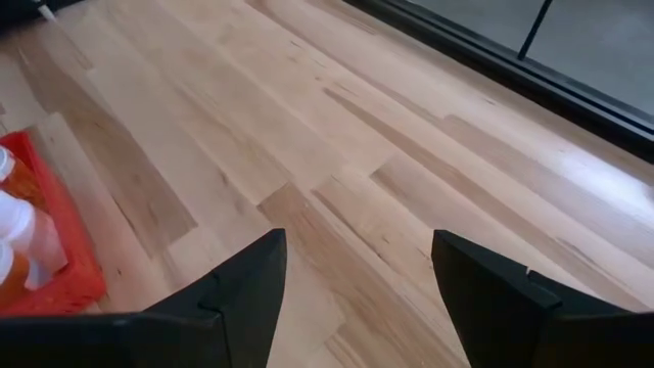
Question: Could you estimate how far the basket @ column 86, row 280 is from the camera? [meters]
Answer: 0.22

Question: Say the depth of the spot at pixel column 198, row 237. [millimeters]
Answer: 266

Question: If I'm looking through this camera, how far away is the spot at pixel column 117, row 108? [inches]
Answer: 14

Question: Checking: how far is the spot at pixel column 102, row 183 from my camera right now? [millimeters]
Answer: 300

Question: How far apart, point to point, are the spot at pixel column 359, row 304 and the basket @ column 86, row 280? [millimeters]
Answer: 184

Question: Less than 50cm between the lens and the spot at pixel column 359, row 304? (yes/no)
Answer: Yes.

